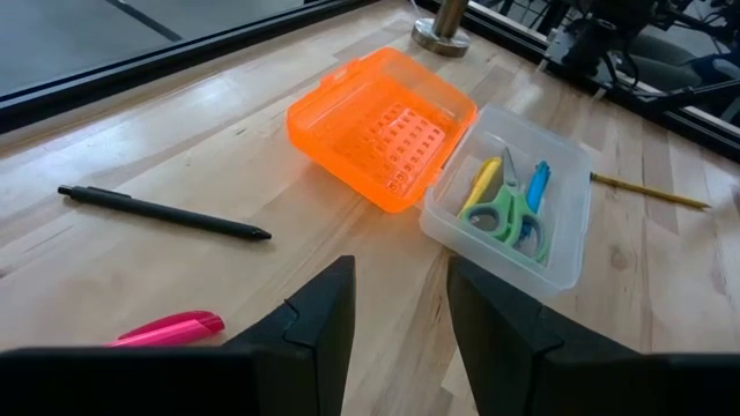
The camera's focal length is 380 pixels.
### Would denying that the orange lid at (384,117) is to the right of the green-handled scissors at (510,212) be a mistake?
no

### Numbering them 1 and 2 from the right in this photo, which gets number 1, the orange lid at (384,117) or the green-handled scissors at (510,212)?
the green-handled scissors

### If this photo were rotated 90 degrees clockwise, would the blue pen at (535,190) end up nearer the bottom or top?
bottom

